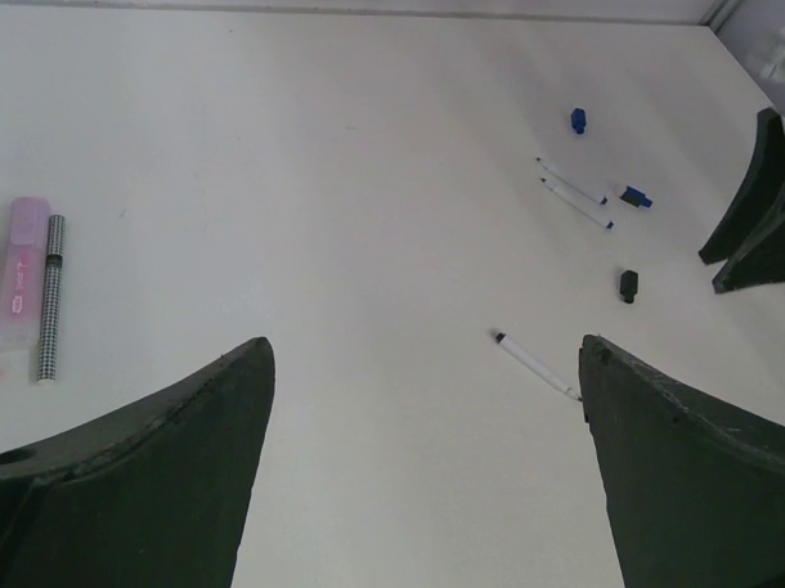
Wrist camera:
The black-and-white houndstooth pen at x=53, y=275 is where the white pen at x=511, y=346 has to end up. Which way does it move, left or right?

Left.

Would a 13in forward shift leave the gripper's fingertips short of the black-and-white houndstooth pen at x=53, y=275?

No.

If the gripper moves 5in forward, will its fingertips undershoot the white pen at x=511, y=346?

Yes.

